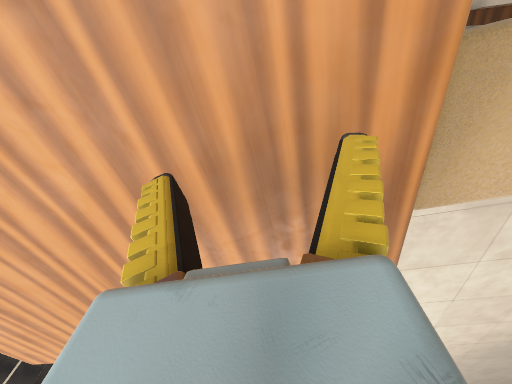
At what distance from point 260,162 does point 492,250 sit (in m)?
2.138

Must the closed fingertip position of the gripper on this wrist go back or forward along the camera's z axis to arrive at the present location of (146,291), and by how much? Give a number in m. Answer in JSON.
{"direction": "back", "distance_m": 0.085}

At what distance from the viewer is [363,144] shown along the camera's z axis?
10.6cm

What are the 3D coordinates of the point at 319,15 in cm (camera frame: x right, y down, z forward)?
(4.7, -13.0, 15.3)

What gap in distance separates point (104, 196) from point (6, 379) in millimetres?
3192

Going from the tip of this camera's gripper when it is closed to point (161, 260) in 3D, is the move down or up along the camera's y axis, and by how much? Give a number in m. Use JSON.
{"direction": "down", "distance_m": 0.038}

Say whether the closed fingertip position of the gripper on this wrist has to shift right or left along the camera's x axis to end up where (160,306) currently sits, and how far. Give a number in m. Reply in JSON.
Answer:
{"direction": "left", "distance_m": 0.023}

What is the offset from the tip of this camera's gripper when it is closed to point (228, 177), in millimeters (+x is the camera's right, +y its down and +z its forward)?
(-31, -4, 99)

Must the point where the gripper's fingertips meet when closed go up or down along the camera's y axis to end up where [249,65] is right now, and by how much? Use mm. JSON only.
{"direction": "up", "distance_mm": 92}

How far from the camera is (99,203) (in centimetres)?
26.6

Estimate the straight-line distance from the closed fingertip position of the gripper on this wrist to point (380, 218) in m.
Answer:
0.085

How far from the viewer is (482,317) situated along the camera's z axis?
2102 millimetres

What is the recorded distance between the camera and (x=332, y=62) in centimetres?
17.1

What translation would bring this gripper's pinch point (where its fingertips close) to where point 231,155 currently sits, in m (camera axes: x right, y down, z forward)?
(-0.026, -0.026, 0.083)

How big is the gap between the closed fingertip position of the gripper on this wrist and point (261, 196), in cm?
11.7

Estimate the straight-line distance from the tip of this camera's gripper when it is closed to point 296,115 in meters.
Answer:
0.091

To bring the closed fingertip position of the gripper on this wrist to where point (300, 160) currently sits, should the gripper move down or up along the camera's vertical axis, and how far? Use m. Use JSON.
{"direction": "up", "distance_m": 0.021}

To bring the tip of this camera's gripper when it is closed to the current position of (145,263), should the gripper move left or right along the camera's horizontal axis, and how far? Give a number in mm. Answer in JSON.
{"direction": "left", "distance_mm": 41}

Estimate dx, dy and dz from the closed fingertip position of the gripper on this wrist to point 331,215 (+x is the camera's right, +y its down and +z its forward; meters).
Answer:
(0.027, 0.021, -0.065)

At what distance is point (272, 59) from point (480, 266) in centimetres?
232.1
